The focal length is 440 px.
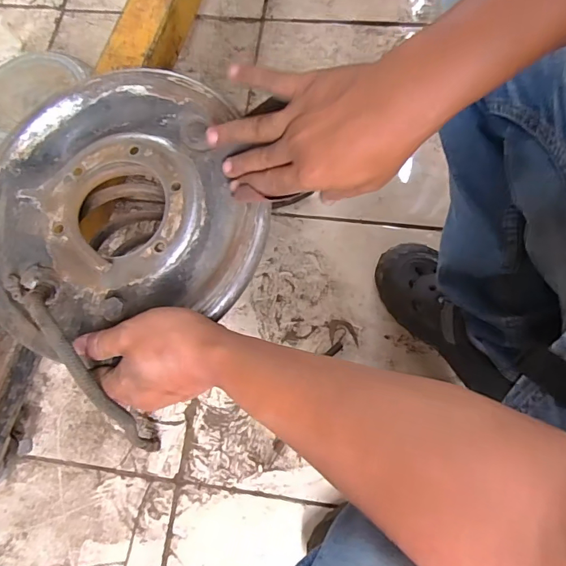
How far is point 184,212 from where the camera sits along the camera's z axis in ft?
1.253

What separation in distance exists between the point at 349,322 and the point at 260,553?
0.320m

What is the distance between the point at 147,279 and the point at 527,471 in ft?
0.962

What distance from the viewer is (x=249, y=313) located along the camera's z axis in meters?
0.659

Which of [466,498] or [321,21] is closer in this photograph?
[466,498]

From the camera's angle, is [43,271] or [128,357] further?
[43,271]

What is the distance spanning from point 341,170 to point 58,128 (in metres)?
0.291

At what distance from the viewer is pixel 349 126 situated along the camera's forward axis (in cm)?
28.1

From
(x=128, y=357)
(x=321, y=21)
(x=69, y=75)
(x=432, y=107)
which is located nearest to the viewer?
(x=432, y=107)

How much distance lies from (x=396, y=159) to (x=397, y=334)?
1.315ft

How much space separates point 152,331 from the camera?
31.5 centimetres

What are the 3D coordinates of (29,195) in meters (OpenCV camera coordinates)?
(-0.234, -0.081, 0.400)

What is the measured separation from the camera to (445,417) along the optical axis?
21.9 centimetres

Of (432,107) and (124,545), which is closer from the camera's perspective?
(432,107)

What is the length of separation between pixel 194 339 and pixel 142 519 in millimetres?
400

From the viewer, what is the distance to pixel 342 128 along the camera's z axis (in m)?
0.283

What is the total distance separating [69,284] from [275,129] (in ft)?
0.718

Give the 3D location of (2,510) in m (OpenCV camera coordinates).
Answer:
(-0.369, 0.299, 0.582)

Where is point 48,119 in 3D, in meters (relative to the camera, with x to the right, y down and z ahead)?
(-0.222, -0.155, 0.407)

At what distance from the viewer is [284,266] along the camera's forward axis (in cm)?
68.0

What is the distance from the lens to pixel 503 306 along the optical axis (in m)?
0.485

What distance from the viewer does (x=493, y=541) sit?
185 mm

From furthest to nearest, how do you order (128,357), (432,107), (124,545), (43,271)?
1. (124,545)
2. (43,271)
3. (128,357)
4. (432,107)
